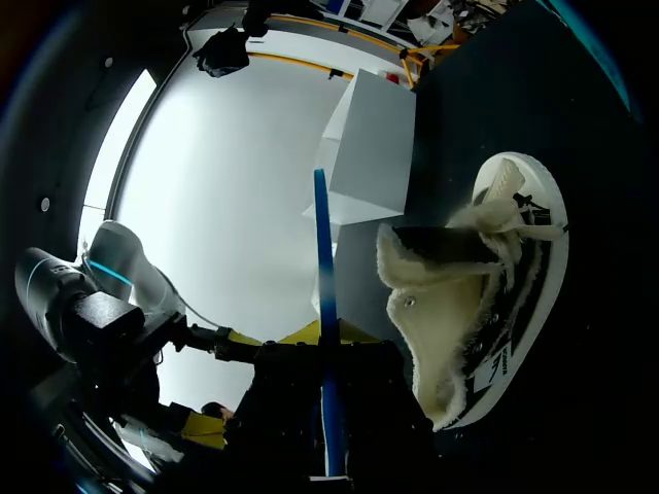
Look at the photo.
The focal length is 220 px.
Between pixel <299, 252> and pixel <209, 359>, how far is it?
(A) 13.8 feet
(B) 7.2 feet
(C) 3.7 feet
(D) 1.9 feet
C
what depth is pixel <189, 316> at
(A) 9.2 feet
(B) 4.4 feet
B
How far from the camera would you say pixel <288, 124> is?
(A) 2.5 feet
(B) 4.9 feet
B
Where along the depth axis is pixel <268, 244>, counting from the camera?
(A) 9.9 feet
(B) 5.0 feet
B
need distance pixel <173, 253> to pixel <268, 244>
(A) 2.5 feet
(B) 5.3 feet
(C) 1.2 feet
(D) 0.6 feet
A
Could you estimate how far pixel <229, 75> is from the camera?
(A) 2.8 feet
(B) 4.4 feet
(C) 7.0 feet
B
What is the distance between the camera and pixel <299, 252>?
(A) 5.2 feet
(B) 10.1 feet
A
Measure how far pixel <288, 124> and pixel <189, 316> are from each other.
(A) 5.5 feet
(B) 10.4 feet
A
